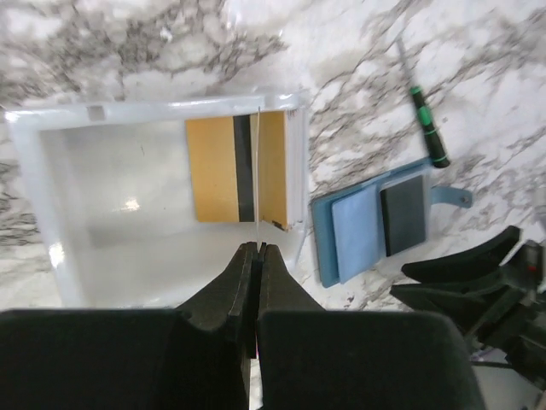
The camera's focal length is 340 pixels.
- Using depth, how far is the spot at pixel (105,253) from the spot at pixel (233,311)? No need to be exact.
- Around 21 centimetres.
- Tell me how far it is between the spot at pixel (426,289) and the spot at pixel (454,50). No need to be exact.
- Around 24 centimetres.
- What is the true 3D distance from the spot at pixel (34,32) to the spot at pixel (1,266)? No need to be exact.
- Around 15 centimetres.
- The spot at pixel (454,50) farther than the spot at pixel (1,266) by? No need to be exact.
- Around 11 centimetres.
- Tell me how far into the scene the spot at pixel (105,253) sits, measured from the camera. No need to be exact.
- Around 25 centimetres.
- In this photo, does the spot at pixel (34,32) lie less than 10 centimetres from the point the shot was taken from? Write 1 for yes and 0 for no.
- 0
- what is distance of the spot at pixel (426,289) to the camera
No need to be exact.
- Around 33 centimetres.
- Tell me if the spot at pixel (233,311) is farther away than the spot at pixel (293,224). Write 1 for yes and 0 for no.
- 0
